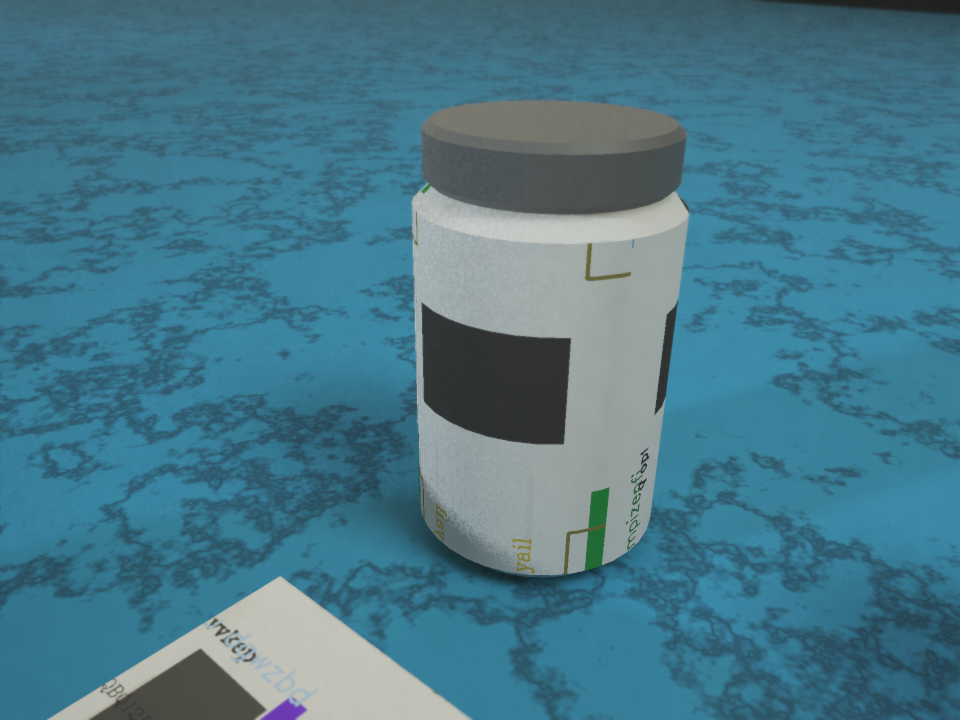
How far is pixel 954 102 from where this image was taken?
3.357 feet

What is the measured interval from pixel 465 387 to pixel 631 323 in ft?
0.137

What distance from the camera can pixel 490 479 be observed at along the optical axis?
198mm

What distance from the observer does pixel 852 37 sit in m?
2.032

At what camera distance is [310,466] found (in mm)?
263

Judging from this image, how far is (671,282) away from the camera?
7.40 inches

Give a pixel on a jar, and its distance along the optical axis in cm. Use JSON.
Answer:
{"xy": [544, 327], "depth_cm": 17.7}

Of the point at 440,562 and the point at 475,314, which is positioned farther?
the point at 440,562

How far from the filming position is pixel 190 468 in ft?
0.856

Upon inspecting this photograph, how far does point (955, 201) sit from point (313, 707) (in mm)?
607

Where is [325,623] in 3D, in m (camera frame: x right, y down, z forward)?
(-0.028, 0.048, 0.146)

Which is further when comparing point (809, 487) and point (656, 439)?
point (809, 487)

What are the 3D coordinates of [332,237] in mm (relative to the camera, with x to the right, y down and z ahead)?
(-90, -74, 485)

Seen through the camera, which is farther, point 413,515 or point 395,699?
point 413,515

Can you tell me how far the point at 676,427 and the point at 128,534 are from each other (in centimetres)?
18.3

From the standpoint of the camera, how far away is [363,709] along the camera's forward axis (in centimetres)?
12.9

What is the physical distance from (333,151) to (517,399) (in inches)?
22.70

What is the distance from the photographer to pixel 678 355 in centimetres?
34.2
